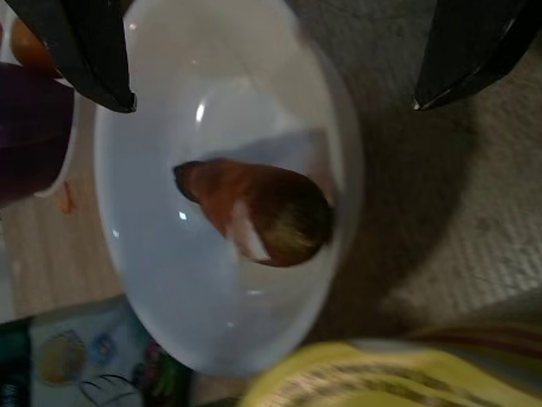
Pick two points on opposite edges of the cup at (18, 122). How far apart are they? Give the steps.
True span ≈ 8.3 cm
Edges: (11, 64), (27, 197)
Apparent span = √((27 − 11)² + (197 − 64)²) = 134 px
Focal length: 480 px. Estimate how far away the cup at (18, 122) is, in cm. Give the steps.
Distance from the camera = focal length × true span ÷ apparent span = 480 × 8.3 ÷ 134 = 29.7 cm
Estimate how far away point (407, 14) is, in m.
0.167
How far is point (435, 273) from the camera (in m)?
0.164
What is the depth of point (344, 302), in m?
0.195
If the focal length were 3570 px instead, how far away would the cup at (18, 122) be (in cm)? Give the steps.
Distance from the camera = focal length × true span ÷ apparent span = 3570 × 8.3 ÷ 134 = 221.1 cm
